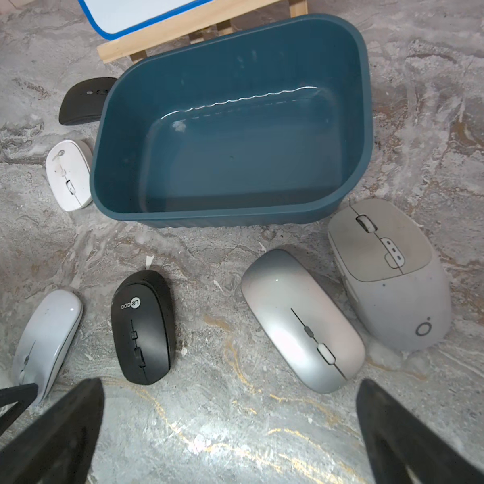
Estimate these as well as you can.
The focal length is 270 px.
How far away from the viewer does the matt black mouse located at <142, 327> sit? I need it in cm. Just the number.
24.9
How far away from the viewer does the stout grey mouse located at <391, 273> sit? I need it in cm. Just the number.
18.8
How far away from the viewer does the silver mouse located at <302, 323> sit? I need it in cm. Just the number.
21.2
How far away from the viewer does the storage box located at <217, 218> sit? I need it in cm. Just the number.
22.7
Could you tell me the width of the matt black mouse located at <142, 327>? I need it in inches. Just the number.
2.3
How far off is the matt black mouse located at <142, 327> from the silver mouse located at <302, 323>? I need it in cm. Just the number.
14.2
